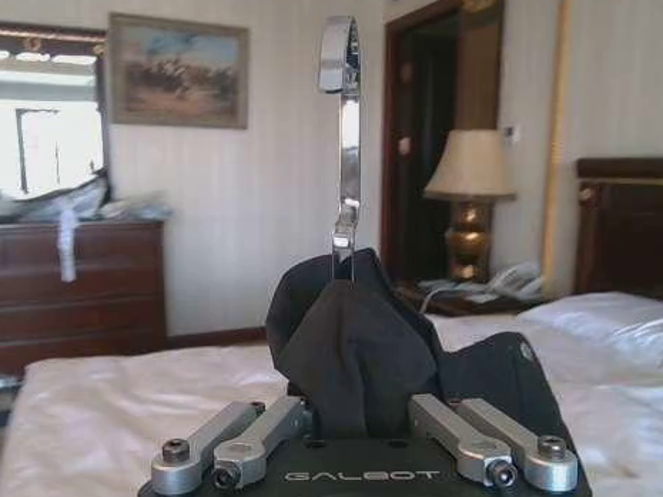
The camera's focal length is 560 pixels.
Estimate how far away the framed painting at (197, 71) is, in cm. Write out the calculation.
Actual span ≈ 81.1 cm
Edge pixels: (111, 68), (248, 73)
Span in pixels = √((248 - 111)² + (73 - 68)²) = 137 px
Depth = focal length · actual span / span in pixels = 560 · 81.1 / 137 = 331.5 cm
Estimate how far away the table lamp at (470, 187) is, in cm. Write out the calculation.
Actual span ≈ 66.4 cm
Edge pixels: (448, 259), (489, 130)
Span in pixels = √((489 - 448)² + (259 - 130)²) = 135 px
Depth = focal length · actual span / span in pixels = 560 · 66.4 / 135 = 275.4 cm
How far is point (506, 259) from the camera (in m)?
2.864
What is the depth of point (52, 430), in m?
1.154
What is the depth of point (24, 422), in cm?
120.2
